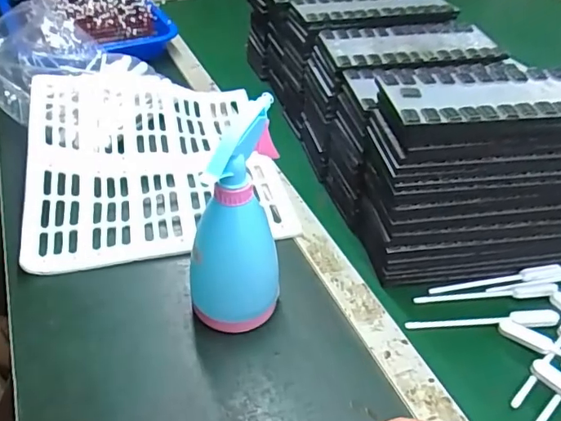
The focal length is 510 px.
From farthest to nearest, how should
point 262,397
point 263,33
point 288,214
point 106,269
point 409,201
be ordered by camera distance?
point 263,33
point 288,214
point 106,269
point 409,201
point 262,397

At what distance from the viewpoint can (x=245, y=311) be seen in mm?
455

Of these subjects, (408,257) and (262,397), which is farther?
(408,257)

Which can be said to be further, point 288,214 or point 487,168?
point 288,214

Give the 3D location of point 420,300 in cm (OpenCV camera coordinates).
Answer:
(13.8, 9.0, 51.8)

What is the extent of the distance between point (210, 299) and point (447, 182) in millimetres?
233

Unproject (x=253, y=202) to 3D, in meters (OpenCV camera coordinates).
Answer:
(-0.022, -0.007, 0.409)

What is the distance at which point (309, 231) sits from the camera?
0.569 metres

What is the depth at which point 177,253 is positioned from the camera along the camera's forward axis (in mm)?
536

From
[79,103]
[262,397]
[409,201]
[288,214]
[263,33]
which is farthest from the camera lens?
[263,33]

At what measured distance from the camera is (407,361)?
45.7 cm

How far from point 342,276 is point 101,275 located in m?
0.247

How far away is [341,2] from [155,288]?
1.439 feet

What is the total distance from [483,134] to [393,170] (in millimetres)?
77

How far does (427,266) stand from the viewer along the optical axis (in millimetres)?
518

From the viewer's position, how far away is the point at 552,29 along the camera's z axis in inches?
52.02

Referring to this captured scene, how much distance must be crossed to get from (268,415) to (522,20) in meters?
1.298

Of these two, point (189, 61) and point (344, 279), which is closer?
point (344, 279)

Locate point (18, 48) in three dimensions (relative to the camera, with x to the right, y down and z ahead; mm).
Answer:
(-390, -241, 726)

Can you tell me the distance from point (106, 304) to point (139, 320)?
3.9 centimetres

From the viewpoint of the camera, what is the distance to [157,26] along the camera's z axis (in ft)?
2.855

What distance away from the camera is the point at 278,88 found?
0.785 meters

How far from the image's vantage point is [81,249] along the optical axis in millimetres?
524
